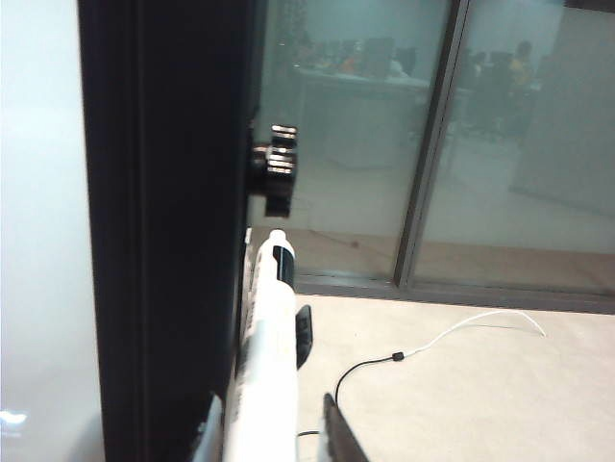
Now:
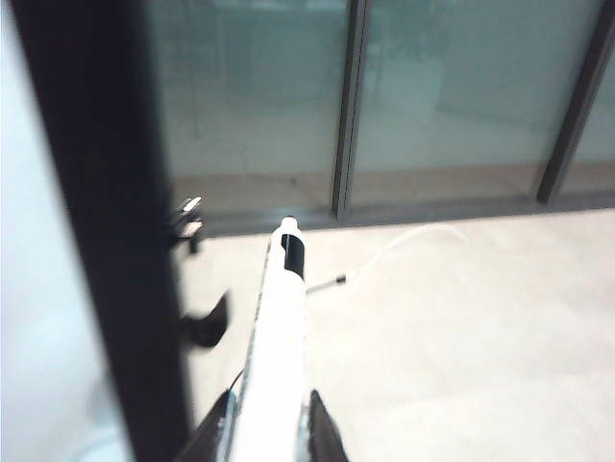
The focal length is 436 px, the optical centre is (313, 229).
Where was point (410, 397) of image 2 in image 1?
out of view
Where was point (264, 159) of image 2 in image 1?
[329, 220]
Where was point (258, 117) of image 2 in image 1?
[329, 179]
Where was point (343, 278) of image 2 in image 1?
[400, 356]
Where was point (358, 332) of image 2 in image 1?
[414, 421]
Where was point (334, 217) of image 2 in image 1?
[396, 287]
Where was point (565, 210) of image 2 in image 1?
out of view
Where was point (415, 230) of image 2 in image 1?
[484, 314]
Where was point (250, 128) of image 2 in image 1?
[319, 188]
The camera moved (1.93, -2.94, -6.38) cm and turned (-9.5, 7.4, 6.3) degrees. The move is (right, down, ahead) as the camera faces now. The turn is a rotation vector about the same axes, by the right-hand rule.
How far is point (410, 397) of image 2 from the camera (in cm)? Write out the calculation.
Same point in image 1: out of view, so can't triangulate
Depth by eye ≈ 122.0 cm
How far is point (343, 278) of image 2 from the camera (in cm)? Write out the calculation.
Same point in image 1: (400, 356)
Lens distortion: small
Corrected for the turn = (400, 356) rotated by (9.5, -7.4, -6.3) degrees = (350, 272)
Disparity in x = 350 − 343 = 7 px, too small to triangulate
Depth by eye ≈ 165.3 cm
